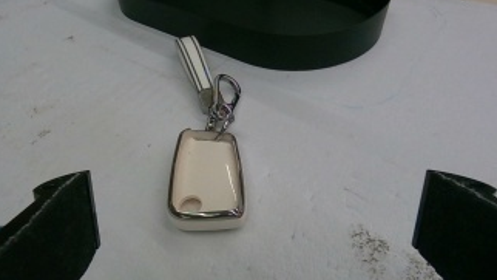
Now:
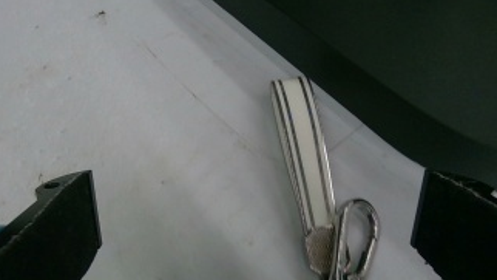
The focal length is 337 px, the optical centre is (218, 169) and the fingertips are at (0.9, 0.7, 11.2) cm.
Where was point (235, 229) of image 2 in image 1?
[160, 107]
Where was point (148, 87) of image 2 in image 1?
[104, 62]
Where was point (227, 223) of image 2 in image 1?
[156, 105]
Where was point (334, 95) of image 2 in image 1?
[214, 48]
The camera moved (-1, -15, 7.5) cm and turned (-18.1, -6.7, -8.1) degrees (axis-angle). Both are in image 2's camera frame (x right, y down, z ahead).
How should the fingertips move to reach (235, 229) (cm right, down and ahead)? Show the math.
Same point in image 1: (160, 107)
Lens distortion: small
Without the rotation = (160, 107) rotated by (18.1, 6.7, 8.1) degrees = (214, -18)
Shift in y = -18 − 229 = -247 px
Pixels from centre = -18 − 169 = -187 px
Depth = (focal length × move down − pixels from centre × move ahead) / shift = (337 × (-15) − (-187) × 7.5) / (-247) = (-5055 − (-1402.5)) / (-247) = -3652.5 / (-247) = 14.8 cm
Right of the camera = (x − centre x) × depth / focal length = (235 − 218) × 14.8 / 337 = 0.7 cm
Down from the camera = (y − centre y) × depth / focal length = (229 − 169) × 14.8 / 337 = 2.6 cm
From the fingertips = (right, down, depth) − fingertips = (0.7, 2.6, 14.8) − (0.9, 0.7, 11.2) = (-0.2, 1.9, 3.6) cm
Would closing now pinch that exact spot? no
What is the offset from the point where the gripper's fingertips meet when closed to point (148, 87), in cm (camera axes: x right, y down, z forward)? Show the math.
Same point in image 1: (104, 62)
Lens distortion: small
Without the rotation = (104, 62) rotated by (18.1, 6.7, 8.1) degrees = (157, -82)
Shift in y = -82 − 87 = -169 px
Pixels from centre = -82 − 169 = -251 px
Depth = (focal length × move down − pixels from centre × move ahead) / shift = (337 × (-15) − (-251) × 7.5) / (-169) = (-5055 − (-1882.5)) / (-169) = -3172.5 / (-169) = 18.8 cm
Right of the camera = (x − centre x) × depth / focal length = (148 − 218) × 18.8 / 337 = -3.9 cm
Down from the camera = (y − centre y) × depth / focal length = (87 − 169) × 18.8 / 337 = -4.6 cm
From the fingertips = (right, down, depth) − fingertips = (-3.9, -4.6, 18.8) − (0.9, 0.7, 11.2) = (-4.8, -5.3, 7.6) cm
Would closing now pinch that exact spot? no
